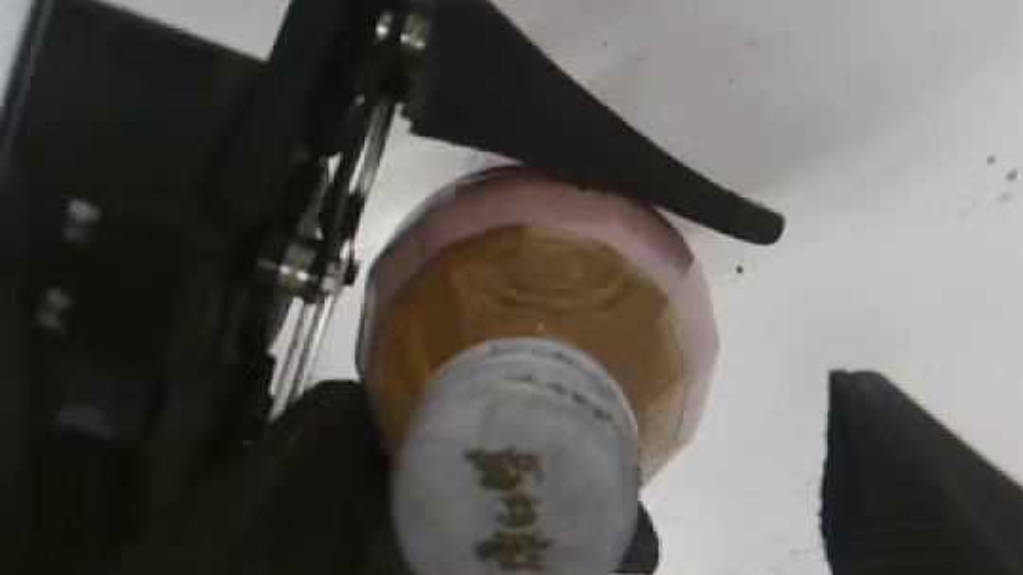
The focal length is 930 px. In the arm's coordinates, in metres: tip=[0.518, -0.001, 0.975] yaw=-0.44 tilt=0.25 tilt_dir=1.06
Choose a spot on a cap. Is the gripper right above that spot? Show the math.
Cap: at (515, 484)
Spot straight below the gripper: (603, 449)
Error right in the picture ≈ -0.010 m
Error up in the picture ≈ 0.006 m (measured parallel to the ground, though from here the point appears below the landing spot)
Picture right, in the arm's axes = (cos(yaw), sin(yaw)) = (cos(-0.44), sin(-0.44)) = (0.905, -0.426)
Picture up, in the arm's axes = (-sin(yaw), cos(yaw)) = (0.426, 0.905)
Move = error right × picture right + error up × picture up = -0.010 × (0.905, -0.426) + 0.006 × (0.426, 0.905) = (-0.006, 0.010) m
Target = tip + move = (0.518, -0.001) + (-0.006, 0.010) = (0.512, 0.009) m
Distance to move = √((-0.006)² + 0.010²) = 0.012 m
Lined up (within 0.02 m)? 0.012 < 0.02, so yes
